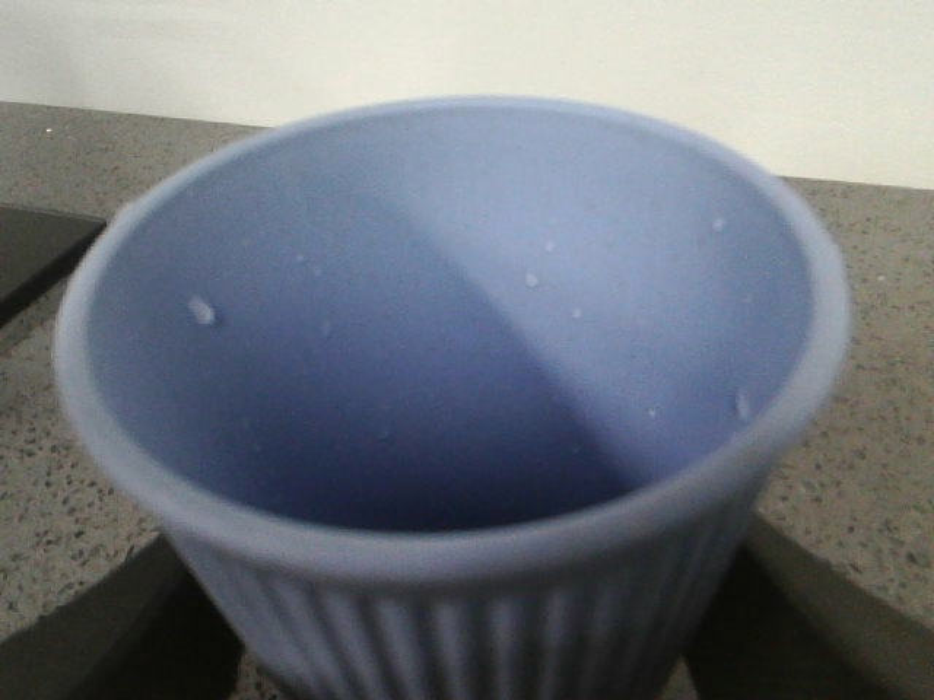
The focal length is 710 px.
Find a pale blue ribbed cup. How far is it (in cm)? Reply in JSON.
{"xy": [448, 375], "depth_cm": 13.4}
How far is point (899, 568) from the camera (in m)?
0.16
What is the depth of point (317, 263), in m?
0.11
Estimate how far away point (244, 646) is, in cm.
9.9
